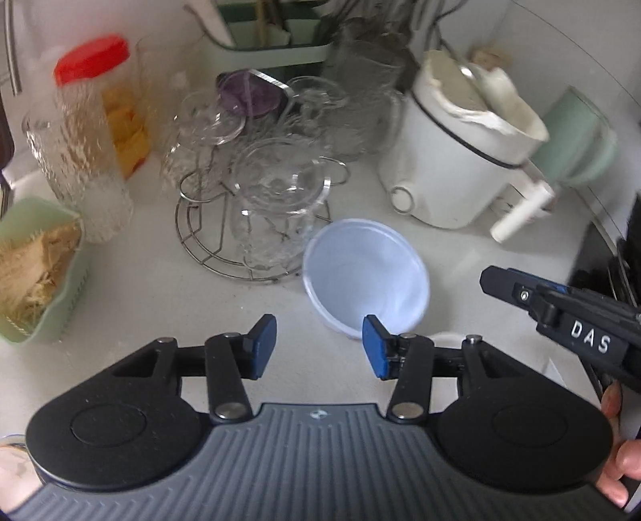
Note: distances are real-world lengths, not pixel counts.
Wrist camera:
The vector from the spot at pixel (264, 191) to the spot at pixel (484, 84) has a length of ten inches.
From the viewpoint of this photo, the spot at pixel (267, 394) is nine inches away.
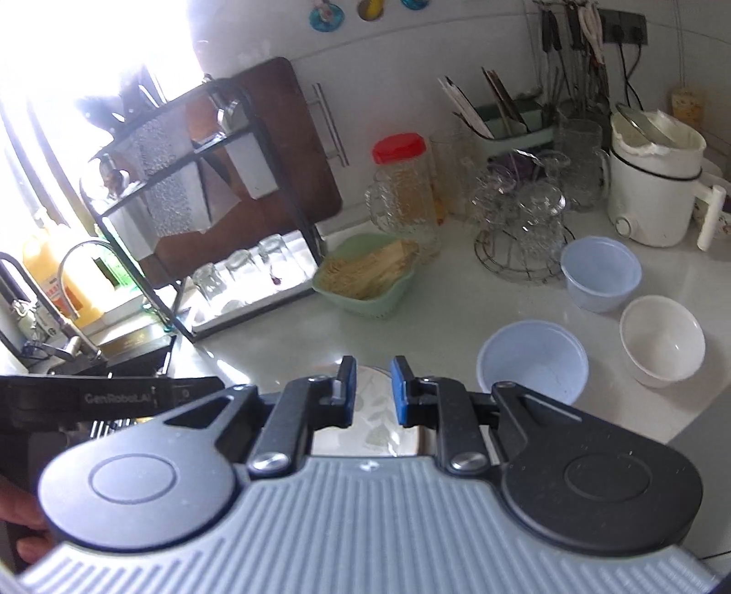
The vector from the spot at pixel (561, 513) to the spot at pixel (330, 83) has a length of twenty-four inches.
From the viewpoint of this photo, the spot at pixel (527, 211) is fifteen inches away.
